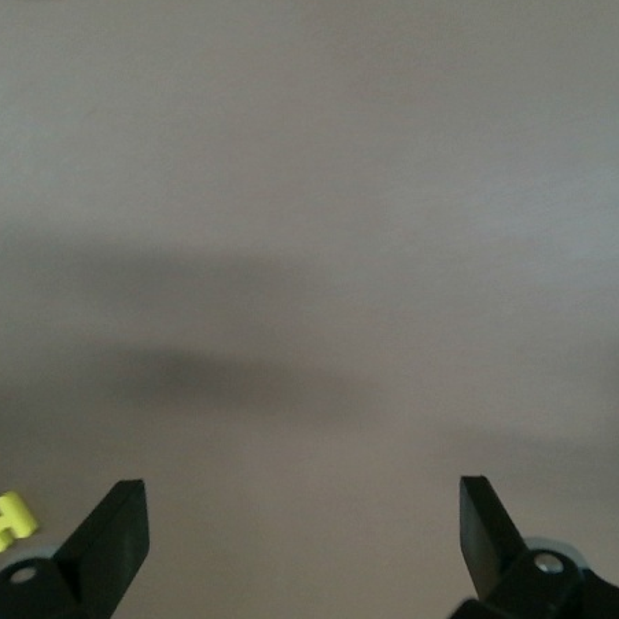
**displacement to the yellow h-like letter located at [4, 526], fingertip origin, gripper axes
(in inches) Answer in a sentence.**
The hand-frame displacement from the fingertips to the yellow h-like letter located at [4, 526] is 8.2 inches to the left, 4.6 inches down and 6.9 inches forward.

